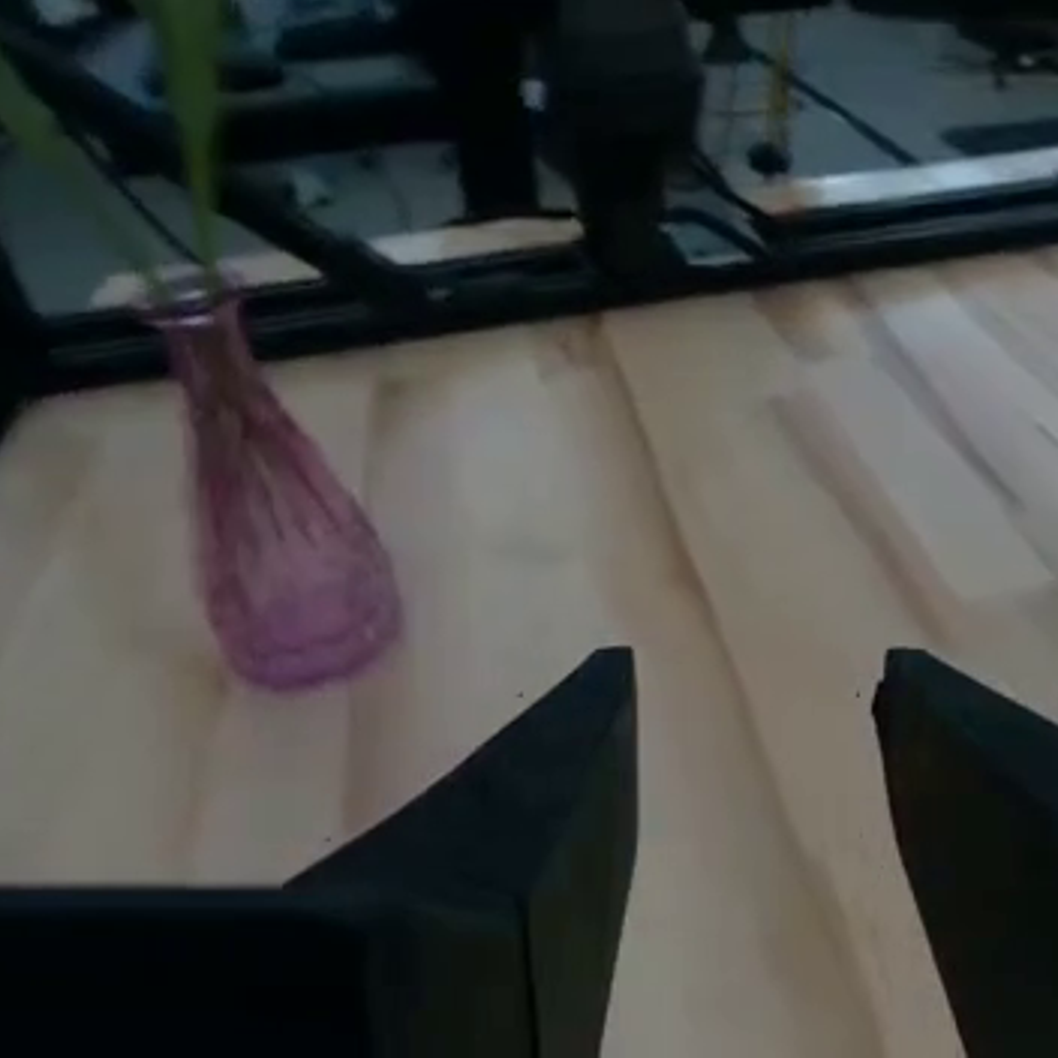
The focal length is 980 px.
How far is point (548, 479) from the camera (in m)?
0.453
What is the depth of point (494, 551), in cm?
41.4
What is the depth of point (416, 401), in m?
0.521
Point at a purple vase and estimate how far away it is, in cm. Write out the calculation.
Position in the image: (278, 533)
Opposite edges: (162, 283), (339, 681)
Size in pixels = sqrt((339 - 162)**2 + (681 - 283)**2) = 436 px
Real size ~ 14.8 cm
Distance = focal length * real size / size in pixels = 980 * 14.8 / 436 = 33.3 cm
